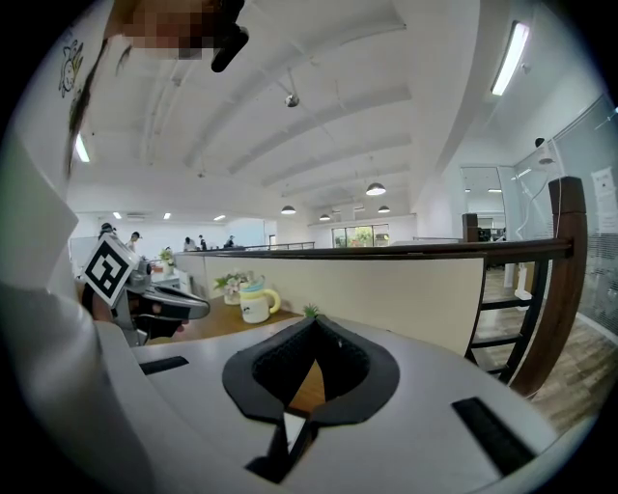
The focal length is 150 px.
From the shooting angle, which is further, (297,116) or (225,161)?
(225,161)

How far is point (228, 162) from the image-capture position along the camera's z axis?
3.327 metres

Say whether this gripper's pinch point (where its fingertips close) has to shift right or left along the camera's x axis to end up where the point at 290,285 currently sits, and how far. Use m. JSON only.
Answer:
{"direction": "left", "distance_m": 0.111}

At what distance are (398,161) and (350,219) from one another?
2.434m

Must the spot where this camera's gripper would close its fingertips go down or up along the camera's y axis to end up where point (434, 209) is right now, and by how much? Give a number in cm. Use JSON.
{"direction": "up", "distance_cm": 88.4}

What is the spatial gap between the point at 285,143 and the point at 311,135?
0.653m

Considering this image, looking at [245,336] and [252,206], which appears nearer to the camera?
[245,336]

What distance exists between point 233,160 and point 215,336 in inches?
169.70

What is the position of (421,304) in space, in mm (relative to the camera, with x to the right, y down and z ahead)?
(326, 184, 379)

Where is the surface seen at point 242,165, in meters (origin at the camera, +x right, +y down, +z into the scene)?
(-2.033, -2.209, 3.476)

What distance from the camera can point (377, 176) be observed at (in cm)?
421.5

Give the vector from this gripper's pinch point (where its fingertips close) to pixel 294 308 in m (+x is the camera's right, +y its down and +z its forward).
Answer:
(-0.096, 0.234, 0.523)

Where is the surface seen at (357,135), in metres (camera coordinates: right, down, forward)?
(0.932, -2.499, 2.788)

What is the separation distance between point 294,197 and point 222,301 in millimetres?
5051

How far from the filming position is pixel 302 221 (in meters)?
5.304

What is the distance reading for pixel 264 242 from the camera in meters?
4.747

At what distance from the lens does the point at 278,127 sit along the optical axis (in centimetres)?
252.0

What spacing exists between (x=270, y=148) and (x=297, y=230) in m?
2.797

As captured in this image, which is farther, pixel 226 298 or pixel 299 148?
pixel 299 148

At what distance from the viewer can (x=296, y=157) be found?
3556 millimetres

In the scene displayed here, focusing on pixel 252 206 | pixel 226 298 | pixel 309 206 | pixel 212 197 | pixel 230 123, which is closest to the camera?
pixel 226 298

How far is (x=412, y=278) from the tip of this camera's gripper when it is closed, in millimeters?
418

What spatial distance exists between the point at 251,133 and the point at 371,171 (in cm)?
341.2

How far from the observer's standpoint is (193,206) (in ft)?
11.211

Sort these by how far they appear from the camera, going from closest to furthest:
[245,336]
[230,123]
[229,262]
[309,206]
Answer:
[245,336] < [229,262] < [230,123] < [309,206]

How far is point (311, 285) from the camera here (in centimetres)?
57.7

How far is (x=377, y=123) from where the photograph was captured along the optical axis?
7.900ft
